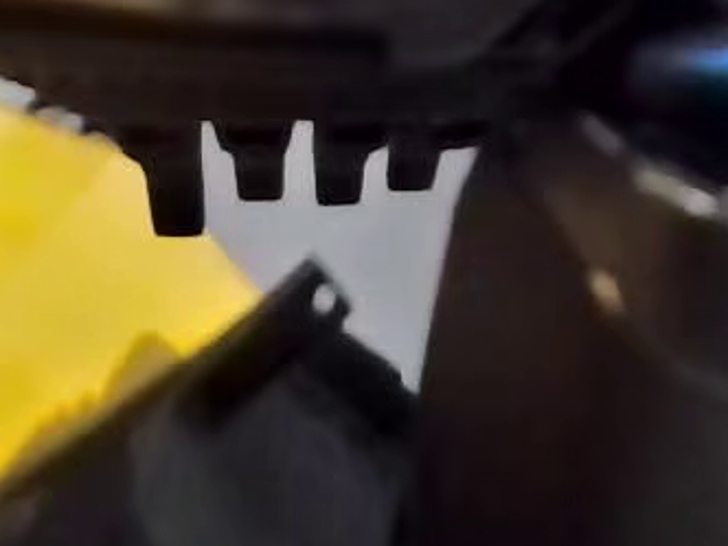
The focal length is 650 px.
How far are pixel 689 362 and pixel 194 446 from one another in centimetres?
10.1

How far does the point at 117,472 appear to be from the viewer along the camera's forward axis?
4.32 inches

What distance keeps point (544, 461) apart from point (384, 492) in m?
0.110

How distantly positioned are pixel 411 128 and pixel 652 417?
0.152 feet

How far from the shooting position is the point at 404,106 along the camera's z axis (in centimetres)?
6.9

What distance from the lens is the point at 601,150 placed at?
0.051m

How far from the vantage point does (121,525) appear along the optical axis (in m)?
0.103

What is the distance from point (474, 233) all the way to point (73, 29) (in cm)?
4.0

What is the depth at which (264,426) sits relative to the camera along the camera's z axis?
15.5cm

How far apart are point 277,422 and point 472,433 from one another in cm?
10.5

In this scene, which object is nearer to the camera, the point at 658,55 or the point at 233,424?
the point at 658,55

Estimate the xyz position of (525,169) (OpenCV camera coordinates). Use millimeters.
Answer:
(14, -9, 58)

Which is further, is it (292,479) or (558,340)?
(292,479)

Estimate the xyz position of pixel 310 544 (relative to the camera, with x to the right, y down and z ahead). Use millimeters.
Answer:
(-11, 52, 131)

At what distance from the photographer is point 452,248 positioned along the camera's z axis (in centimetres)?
6.8

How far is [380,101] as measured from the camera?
2.68 inches

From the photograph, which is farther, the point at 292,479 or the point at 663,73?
the point at 292,479

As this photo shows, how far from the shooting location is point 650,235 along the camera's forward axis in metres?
0.048

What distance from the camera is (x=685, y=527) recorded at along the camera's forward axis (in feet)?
0.173

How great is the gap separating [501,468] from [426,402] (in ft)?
0.035

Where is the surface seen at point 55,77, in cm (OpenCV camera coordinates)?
(-3.0, -1.9, 5.9)
